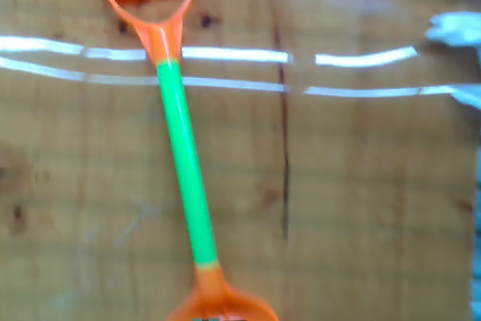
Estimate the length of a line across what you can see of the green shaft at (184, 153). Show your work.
True size ~ 17.1 cm
Opposite edges: (167, 62), (207, 267)
Size in the image = sqrt((207 - 167)**2 + (267 - 62)**2) = 209 px
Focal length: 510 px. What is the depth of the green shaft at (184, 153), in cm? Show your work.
Distance from the camera = focal length * true size / size in the image = 510 * 17.1 / 209 = 41.7 cm
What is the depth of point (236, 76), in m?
0.44
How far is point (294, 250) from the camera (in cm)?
44.8
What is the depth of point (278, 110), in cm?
44.5
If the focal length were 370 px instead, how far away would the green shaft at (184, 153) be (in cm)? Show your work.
Distance from the camera = focal length * true size / size in the image = 370 * 17.1 / 209 = 30.3 cm
